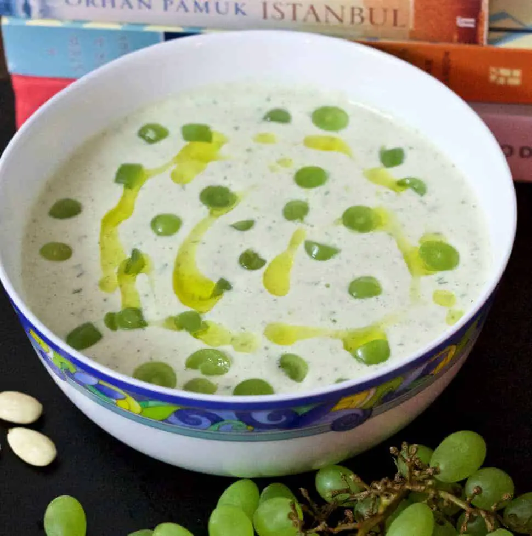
Is the breadth of the green grape at x=459, y=456 smaller than 2 inches? Format: JSON Answer: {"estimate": true}
How far into the scene is the green grape at x=459, y=456, counting from the camera in inches? Format: JSON Answer: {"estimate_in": 19.3}
Along whichever side is longest, how long is the creamy white soup at x=253, y=241 in inches? Format: JSON Answer: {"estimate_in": 7.2}
From this vantage point, how far off is the creamy white soup at x=253, y=241 in inches? Format: JSON Answer: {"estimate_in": 21.9}
